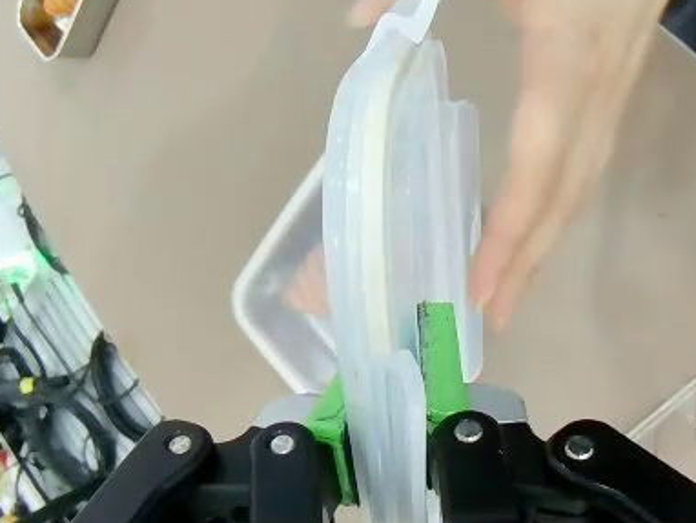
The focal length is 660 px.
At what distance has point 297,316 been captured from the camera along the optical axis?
0.59 metres

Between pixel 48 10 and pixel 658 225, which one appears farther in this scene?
pixel 48 10

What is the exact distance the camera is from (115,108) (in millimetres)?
746

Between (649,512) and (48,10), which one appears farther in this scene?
(48,10)

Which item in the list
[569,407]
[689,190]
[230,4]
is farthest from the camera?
[230,4]

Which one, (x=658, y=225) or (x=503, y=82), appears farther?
(x=503, y=82)

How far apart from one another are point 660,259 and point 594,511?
365 millimetres

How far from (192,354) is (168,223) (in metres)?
0.14

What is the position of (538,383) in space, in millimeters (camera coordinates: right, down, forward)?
(138, 91, 467)

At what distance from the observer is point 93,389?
42.40 inches

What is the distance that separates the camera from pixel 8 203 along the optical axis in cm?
114.8

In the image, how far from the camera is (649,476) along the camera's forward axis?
0.301 ft

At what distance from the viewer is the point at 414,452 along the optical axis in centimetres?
12.4

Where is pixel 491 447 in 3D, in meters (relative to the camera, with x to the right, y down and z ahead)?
(0.022, 0.030, 0.102)

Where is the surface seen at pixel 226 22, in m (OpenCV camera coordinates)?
(-0.128, -0.239, 0.636)

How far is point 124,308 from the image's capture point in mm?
744

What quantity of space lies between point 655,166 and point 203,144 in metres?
0.44

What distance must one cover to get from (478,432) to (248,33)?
0.58m

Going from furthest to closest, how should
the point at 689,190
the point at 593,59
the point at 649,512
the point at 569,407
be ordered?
1. the point at 569,407
2. the point at 689,190
3. the point at 593,59
4. the point at 649,512

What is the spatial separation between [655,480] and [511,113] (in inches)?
16.22

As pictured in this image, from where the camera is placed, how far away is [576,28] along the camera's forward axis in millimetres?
216

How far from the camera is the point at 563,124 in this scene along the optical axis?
226 mm

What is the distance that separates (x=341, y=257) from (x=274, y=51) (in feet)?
1.70
